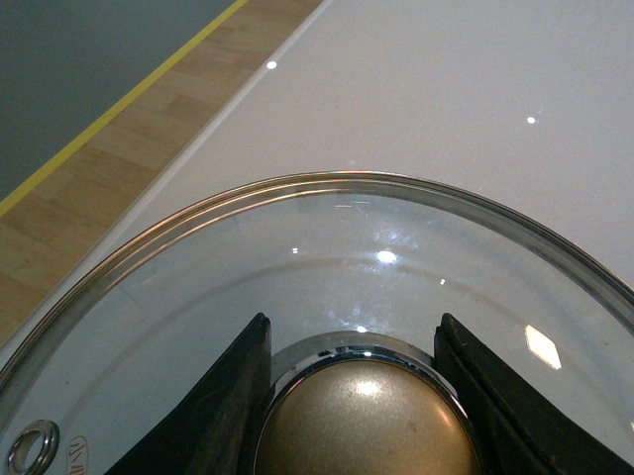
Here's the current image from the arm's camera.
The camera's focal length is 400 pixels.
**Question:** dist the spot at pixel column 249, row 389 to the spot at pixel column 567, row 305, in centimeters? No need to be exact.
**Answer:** My estimate is 15 centimeters.

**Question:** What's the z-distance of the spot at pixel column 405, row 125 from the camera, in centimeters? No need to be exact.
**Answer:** It's 25 centimeters away.

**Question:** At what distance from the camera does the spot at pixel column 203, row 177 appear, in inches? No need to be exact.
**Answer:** The depth is 9 inches.

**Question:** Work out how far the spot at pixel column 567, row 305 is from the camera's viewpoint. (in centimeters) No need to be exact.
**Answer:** 16 centimeters from the camera.

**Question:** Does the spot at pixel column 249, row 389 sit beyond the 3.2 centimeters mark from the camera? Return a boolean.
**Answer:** True

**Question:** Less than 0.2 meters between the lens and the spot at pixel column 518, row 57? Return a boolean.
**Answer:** False

